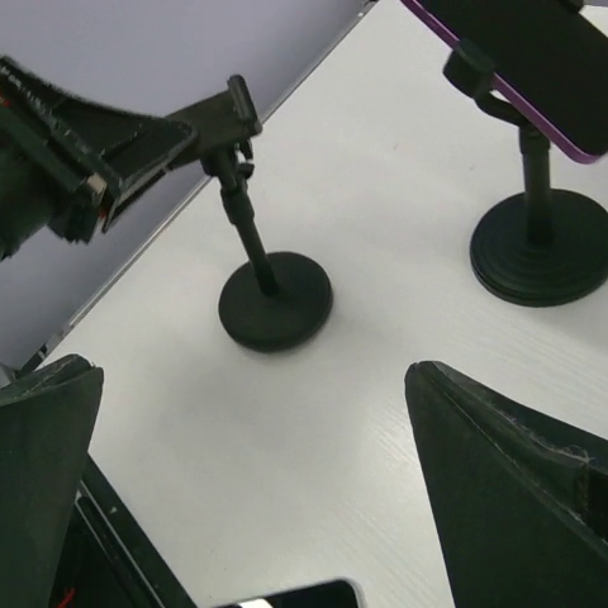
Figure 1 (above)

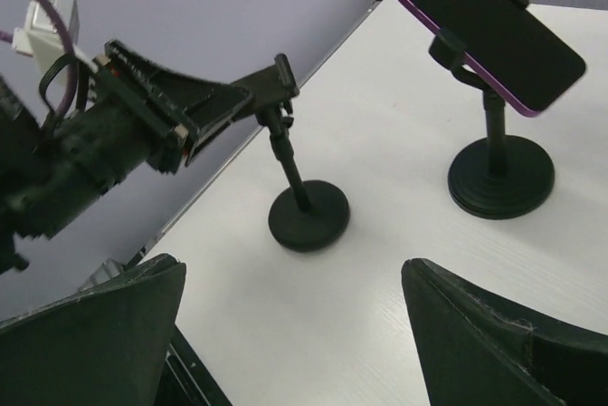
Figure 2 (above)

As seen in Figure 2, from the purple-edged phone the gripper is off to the left.
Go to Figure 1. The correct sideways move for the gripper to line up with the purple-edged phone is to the right.
